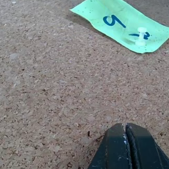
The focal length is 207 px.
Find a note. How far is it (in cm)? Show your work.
Pixel: (123, 21)
Edge pixels: (85, 0), (162, 45)
Size in the image = √((162 − 85)² + (45 − 0)²) = 89 px
Physical size ≈ 7.7 cm
Depth = focal length × physical size ÷ size in the image = 207 × 7.7 ÷ 89 = 17.9 cm
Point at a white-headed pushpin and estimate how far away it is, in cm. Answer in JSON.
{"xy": [141, 37], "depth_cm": 16.4}
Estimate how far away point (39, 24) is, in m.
0.158
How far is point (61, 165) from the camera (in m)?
0.094
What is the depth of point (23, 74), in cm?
12.4
